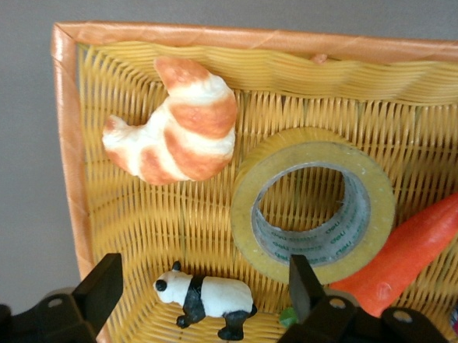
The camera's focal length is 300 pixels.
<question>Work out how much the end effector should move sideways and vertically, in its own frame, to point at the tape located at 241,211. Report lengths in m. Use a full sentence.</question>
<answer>In gripper coordinates, pointing the fingers straight at the tape located at 241,211 calls for a shift of 0.022 metres to the right and 0.021 metres up.</answer>
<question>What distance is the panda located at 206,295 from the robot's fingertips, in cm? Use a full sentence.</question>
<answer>Measured from the fingertips, the panda located at 206,295 is 11.0 centimetres away.</answer>
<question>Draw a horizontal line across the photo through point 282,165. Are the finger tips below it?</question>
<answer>Yes.</answer>
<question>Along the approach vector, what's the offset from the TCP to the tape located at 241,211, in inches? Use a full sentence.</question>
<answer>The along-axis distance from the fingertips to the tape located at 241,211 works out to 2.0 inches.</answer>
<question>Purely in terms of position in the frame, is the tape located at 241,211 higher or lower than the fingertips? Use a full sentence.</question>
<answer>The tape located at 241,211 is higher in the frame.</answer>
